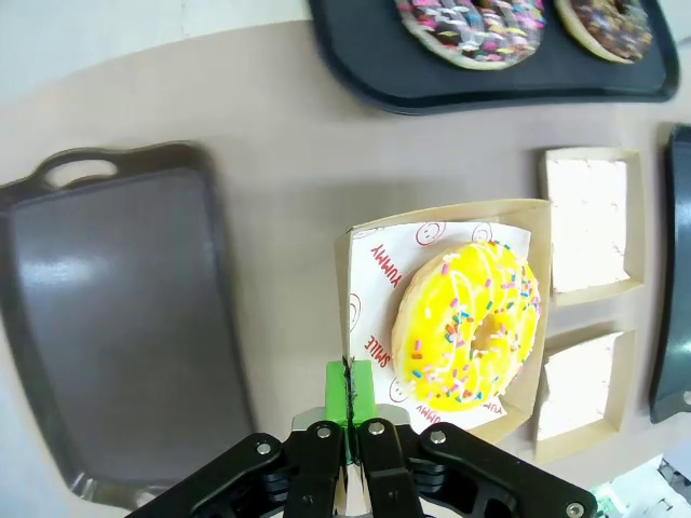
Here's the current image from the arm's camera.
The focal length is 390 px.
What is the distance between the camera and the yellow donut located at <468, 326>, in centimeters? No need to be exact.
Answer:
17 centimeters
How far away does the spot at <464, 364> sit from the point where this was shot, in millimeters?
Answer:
177 millimeters
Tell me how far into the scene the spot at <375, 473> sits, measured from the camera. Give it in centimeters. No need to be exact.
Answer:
8 centimeters
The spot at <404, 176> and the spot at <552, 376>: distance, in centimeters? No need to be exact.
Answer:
27 centimeters
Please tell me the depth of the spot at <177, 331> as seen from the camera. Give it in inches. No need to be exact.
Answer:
13 inches
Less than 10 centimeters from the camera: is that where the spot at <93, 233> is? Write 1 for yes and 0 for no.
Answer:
0
